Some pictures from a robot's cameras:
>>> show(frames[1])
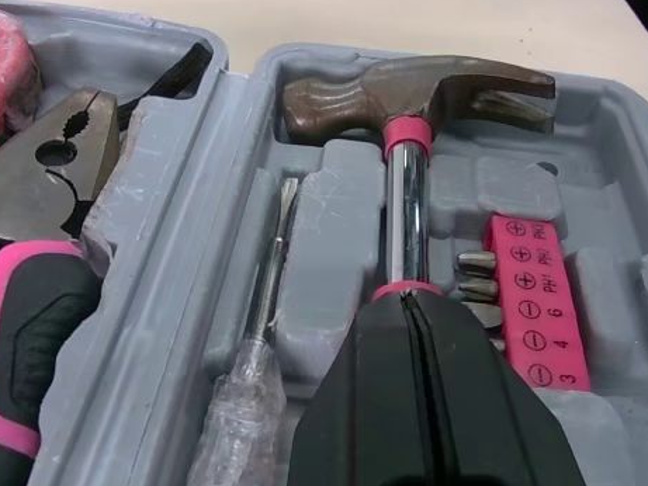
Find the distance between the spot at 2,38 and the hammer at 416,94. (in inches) 4.8
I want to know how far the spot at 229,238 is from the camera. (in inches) 4.6
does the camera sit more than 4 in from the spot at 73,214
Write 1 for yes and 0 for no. 1
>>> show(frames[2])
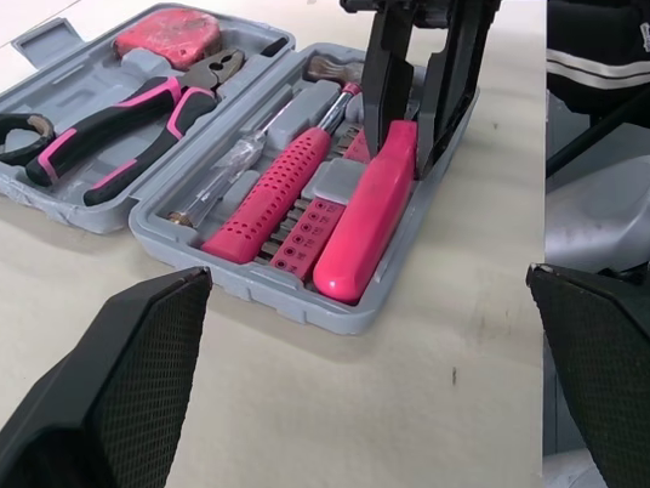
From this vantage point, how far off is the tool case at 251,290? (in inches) 7.3
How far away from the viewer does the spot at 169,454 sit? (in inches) 3.1
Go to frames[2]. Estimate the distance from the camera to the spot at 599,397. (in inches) 3.0
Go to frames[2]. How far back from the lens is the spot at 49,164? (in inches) 8.9
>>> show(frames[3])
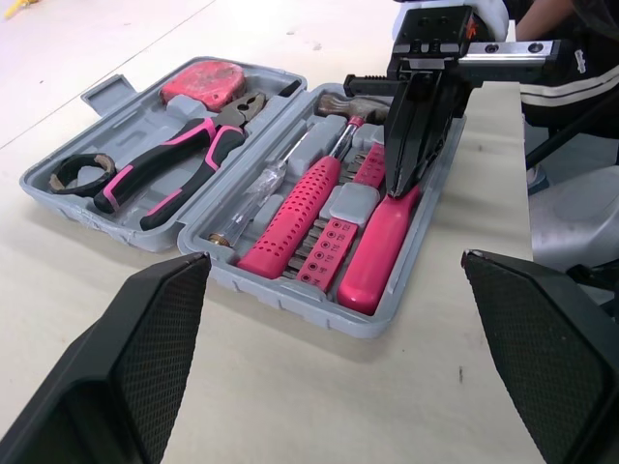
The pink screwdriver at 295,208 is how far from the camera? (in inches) 8.1
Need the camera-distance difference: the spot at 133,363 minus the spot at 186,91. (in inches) -9.4
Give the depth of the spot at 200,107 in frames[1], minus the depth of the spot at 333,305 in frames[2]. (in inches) -1.1
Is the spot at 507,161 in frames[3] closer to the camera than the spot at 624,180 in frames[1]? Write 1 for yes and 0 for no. 0
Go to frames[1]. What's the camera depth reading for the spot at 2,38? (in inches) 6.6
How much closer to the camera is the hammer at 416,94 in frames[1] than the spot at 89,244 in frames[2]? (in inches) 2.6
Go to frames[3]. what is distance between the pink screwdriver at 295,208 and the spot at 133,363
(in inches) 6.0
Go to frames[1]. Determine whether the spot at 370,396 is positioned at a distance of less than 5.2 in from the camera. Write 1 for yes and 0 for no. 1
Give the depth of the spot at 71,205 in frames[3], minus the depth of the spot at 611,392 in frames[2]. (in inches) 5.6
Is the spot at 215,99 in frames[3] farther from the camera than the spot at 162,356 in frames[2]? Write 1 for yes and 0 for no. 1
